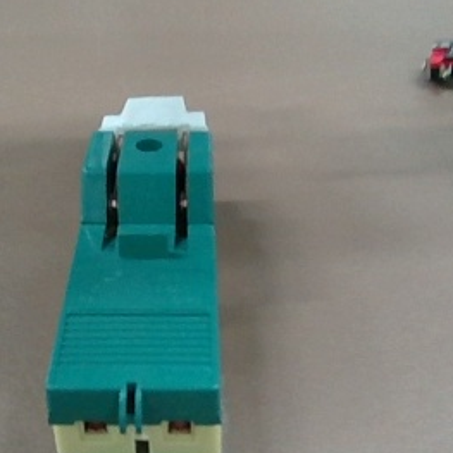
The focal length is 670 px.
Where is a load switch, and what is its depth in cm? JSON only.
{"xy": [140, 314], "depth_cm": 17.9}
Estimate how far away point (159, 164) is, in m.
0.206
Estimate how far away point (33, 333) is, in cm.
21.7
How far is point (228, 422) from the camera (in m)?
0.189
